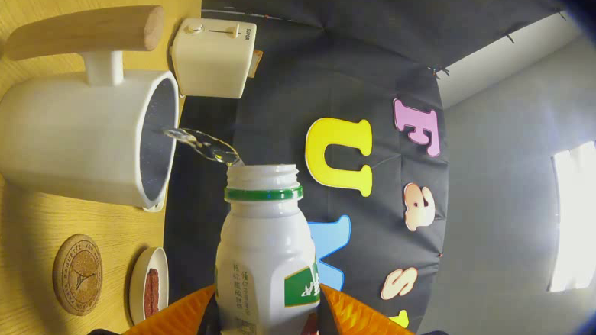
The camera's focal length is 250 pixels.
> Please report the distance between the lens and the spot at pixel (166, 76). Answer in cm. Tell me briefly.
10.4 centimeters, roughly.
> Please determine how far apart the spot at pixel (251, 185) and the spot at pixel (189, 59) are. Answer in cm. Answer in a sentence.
I'd say 39.1 centimeters.
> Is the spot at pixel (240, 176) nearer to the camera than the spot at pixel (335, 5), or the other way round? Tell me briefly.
The spot at pixel (240, 176).
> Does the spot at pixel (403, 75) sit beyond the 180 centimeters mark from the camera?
No.
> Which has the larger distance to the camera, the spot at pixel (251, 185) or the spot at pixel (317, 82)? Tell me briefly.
Farther: the spot at pixel (317, 82)
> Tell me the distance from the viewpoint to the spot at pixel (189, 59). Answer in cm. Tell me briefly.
Somewhere near 37.2 centimeters.
